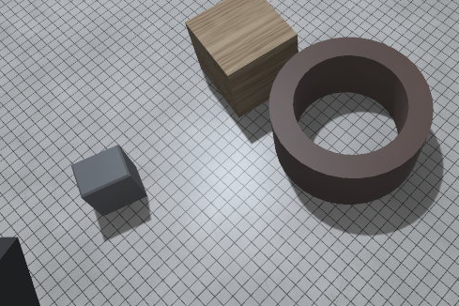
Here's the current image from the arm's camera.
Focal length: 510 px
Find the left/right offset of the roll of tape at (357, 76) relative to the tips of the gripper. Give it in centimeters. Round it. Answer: About 5 cm right.
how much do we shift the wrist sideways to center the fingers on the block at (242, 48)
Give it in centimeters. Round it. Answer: It comes to 3 cm left.
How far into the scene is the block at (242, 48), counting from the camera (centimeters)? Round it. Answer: Depth: 34 cm.
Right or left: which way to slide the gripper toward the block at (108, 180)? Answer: Should be left.
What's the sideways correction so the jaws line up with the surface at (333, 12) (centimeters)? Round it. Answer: 4 cm right or so.
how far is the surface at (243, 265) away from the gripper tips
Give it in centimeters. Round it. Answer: It measures 26 cm.
